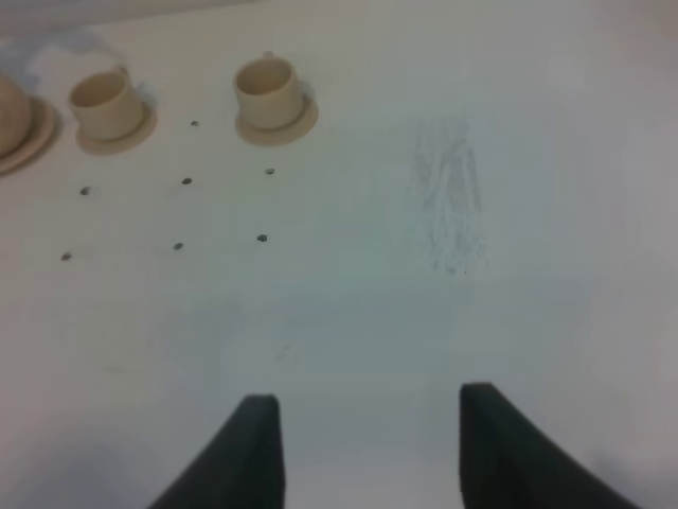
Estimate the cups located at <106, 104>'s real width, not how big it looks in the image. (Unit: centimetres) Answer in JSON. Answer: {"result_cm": 5.4}
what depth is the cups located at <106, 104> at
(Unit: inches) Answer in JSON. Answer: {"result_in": 21.4}
